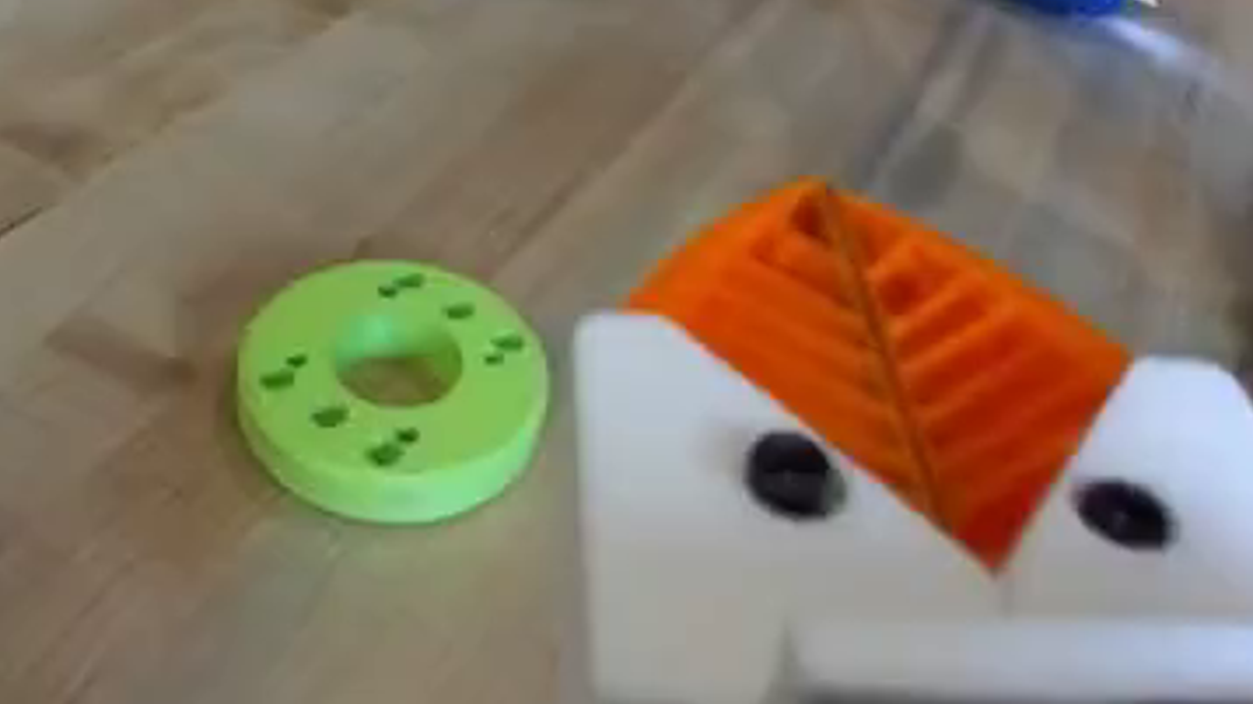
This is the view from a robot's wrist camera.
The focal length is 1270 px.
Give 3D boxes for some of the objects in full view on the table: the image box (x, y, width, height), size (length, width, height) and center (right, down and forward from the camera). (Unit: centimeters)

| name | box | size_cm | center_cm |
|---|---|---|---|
| green round disc | [234, 263, 316, 259] | [8.7, 7.9, 2.2] | [-6.8, 1.4, 37.2] |

